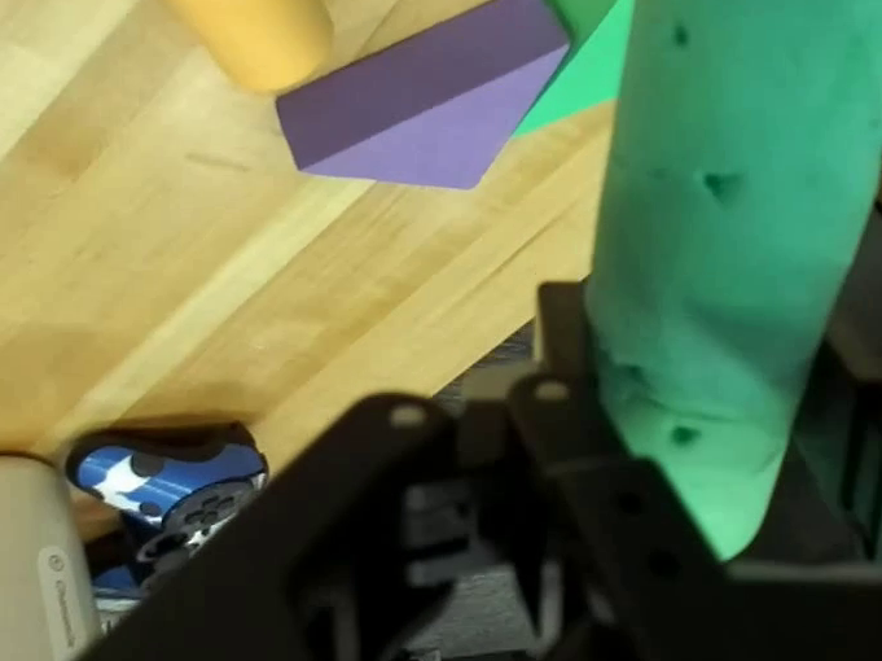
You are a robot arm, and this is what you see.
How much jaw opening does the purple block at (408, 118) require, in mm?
roughly 59 mm
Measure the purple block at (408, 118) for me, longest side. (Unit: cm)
roughly 9.6 cm
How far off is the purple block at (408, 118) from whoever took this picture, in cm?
roughly 32.5 cm
